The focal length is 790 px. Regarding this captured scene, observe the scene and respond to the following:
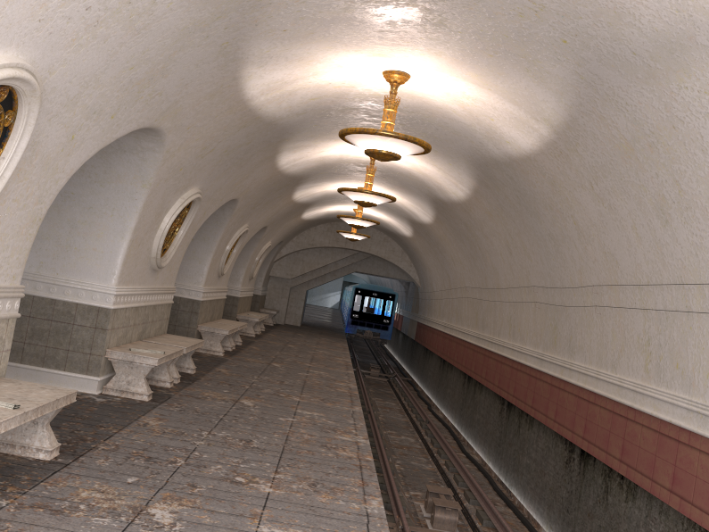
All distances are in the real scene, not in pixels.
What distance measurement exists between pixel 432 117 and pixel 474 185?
2496 mm

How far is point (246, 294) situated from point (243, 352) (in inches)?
240

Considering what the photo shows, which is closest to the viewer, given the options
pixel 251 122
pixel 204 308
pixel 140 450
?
pixel 140 450

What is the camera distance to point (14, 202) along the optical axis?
5680 mm

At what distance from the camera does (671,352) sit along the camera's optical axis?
7.17 m

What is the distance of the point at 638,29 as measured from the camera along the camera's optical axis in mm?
5200

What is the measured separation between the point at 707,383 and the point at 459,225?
937cm

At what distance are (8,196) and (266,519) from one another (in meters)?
2.88

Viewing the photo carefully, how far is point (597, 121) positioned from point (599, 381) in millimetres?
3352

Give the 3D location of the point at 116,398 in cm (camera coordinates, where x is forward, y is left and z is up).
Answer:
(889, 267, -148)

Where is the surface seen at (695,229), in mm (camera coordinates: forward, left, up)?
(6335, -2725, 290)

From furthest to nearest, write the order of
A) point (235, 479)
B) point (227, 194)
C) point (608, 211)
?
point (227, 194) → point (608, 211) → point (235, 479)

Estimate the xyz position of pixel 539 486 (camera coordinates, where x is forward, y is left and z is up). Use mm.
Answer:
(10917, -2540, -3021)

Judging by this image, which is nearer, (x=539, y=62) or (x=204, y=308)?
(x=539, y=62)

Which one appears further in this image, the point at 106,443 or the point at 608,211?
the point at 608,211

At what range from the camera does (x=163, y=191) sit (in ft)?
30.5

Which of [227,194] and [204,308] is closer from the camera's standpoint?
[227,194]

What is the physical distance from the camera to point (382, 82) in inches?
349

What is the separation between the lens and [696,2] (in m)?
4.54

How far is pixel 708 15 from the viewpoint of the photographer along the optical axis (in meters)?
4.56

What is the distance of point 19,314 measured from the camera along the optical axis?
628cm

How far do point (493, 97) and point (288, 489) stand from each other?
14.5 ft

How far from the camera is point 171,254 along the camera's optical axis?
11.0 m
